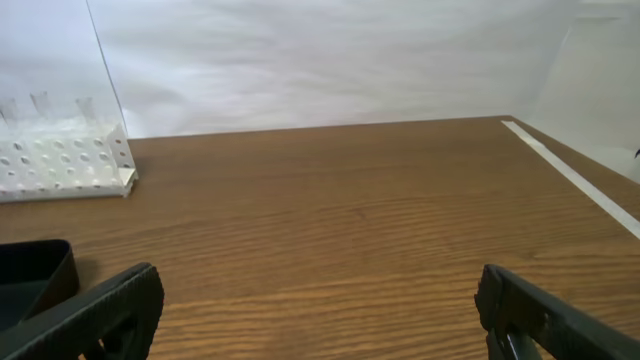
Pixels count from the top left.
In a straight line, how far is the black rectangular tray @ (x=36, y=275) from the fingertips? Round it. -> about 35 centimetres
